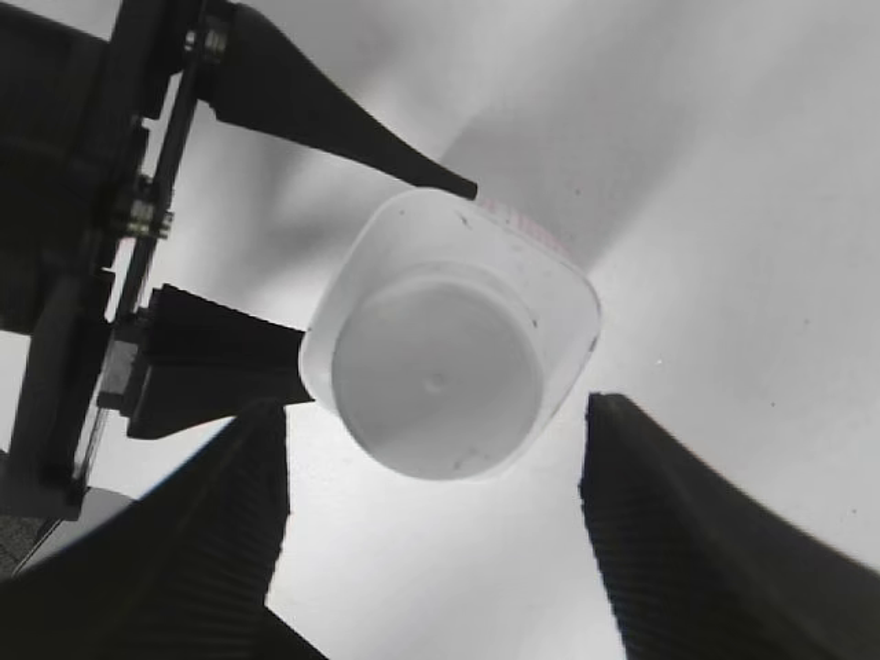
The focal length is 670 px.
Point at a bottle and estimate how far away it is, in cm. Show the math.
Position in the image: (550, 294)
Opposite edges: (341, 270), (557, 409)
Size in the image = √((557 − 341)² + (409 − 270)²) = 257 px
True size ≈ 5.6 cm
Depth = focal length × true size ÷ size in the image = 670 × 5.6 ÷ 257 = 14.6 cm
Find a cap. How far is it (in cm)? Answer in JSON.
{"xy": [437, 376], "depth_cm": 12.0}
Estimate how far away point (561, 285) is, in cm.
14.4
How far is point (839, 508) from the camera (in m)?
0.244
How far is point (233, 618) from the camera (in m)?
0.093
